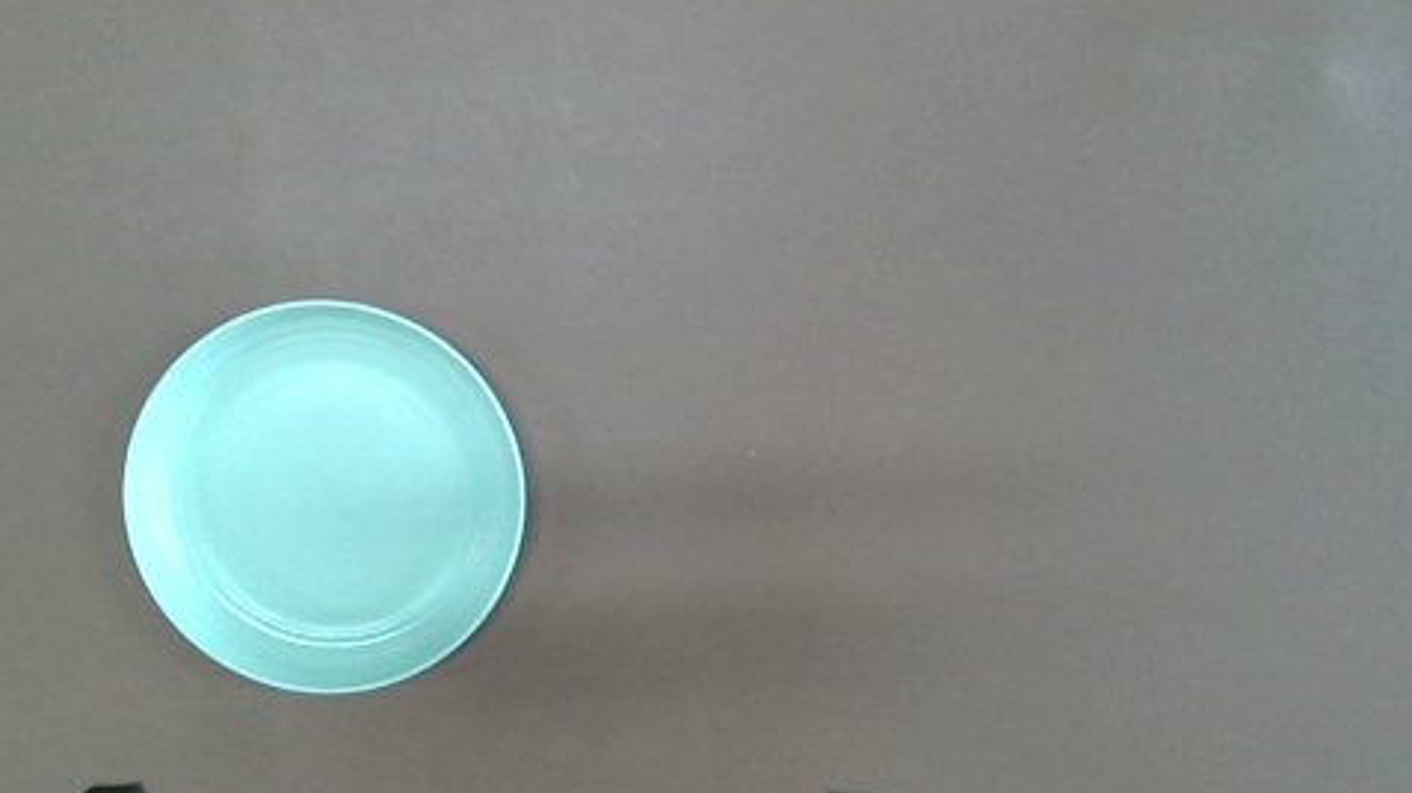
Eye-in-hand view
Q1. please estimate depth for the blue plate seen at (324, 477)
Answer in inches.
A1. Approx. 23.1 in.

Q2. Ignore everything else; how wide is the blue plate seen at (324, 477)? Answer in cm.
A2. Approx. 19.7 cm.

